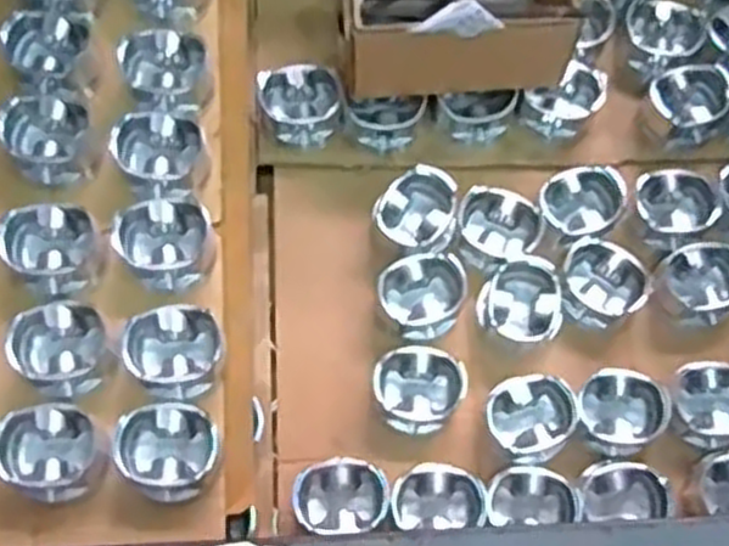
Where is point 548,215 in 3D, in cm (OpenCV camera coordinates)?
(16.5, -4.9, 81.9)

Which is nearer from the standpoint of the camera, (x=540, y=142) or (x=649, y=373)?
(x=649, y=373)

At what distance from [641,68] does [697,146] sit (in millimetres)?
93

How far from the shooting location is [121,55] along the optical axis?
0.793 meters

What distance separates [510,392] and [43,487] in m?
0.379

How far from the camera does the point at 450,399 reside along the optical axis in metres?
0.778

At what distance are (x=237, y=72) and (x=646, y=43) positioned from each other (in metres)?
0.392

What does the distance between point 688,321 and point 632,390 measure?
0.276 feet

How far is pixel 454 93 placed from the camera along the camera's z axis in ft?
2.849

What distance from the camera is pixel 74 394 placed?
0.713 m

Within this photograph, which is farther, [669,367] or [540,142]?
[540,142]

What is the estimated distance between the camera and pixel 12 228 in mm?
740

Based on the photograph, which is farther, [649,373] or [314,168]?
[314,168]

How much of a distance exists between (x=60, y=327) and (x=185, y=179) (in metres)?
0.159

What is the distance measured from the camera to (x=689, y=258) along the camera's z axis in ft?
2.659

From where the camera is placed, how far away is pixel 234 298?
2.536 feet

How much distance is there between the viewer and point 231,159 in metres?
0.828

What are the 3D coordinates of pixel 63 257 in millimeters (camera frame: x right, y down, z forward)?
(-240, -11, 739)

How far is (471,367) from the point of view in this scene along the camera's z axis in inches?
31.28

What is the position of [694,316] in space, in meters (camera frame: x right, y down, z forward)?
(0.293, 0.040, 0.799)

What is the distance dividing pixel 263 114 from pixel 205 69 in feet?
0.256
